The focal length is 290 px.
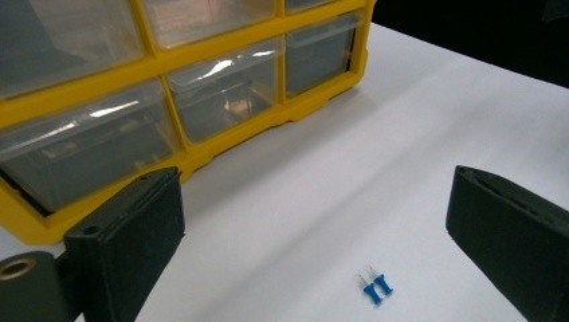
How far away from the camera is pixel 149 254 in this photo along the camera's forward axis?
75mm

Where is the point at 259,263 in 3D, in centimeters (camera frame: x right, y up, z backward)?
(-2.0, -8.0, -22.7)

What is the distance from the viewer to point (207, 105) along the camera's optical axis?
271 mm

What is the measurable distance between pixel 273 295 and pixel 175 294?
7.1cm

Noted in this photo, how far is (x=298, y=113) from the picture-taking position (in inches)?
13.56

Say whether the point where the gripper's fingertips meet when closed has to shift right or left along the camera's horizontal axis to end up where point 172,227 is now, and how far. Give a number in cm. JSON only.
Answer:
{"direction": "left", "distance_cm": 4.3}

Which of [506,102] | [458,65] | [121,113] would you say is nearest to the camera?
[121,113]

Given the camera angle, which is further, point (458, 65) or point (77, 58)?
point (458, 65)

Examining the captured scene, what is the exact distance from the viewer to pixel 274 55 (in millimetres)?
276

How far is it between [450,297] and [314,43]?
269 mm

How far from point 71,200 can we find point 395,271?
0.26 metres

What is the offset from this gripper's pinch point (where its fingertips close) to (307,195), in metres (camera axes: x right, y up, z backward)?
(0.012, -0.024, -0.160)

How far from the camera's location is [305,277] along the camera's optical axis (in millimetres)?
219

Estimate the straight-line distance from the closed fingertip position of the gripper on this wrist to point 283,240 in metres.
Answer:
0.14

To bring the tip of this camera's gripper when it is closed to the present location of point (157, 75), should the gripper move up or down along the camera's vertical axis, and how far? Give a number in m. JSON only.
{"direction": "up", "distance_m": 0.071}

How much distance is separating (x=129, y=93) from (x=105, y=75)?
0.02m

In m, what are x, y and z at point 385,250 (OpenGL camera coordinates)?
(0.081, -0.072, -0.234)

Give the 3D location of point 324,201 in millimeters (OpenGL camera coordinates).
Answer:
(36, -38, -269)

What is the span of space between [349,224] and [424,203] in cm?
7.6

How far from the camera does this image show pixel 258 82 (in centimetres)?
29.7

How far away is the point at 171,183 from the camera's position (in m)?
0.09

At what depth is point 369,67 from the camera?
0.45 m

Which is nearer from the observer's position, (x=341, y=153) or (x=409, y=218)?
(x=409, y=218)

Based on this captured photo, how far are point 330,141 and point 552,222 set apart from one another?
0.27 meters

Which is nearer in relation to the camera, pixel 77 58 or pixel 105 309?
pixel 105 309

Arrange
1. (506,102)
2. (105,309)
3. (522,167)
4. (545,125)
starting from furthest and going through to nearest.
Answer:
(506,102)
(545,125)
(522,167)
(105,309)

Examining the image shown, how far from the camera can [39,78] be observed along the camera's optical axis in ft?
0.58
